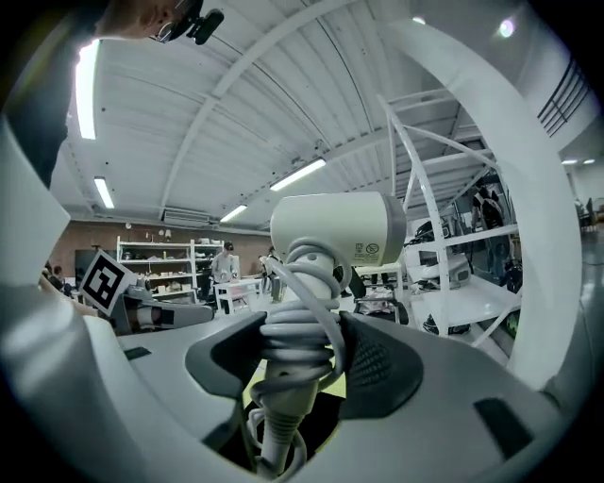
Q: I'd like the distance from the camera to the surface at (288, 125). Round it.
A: About 167 cm
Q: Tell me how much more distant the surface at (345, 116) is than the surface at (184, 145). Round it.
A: About 25 cm
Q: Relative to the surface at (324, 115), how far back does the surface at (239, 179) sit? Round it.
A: About 116 cm
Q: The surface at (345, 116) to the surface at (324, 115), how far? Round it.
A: About 32 cm
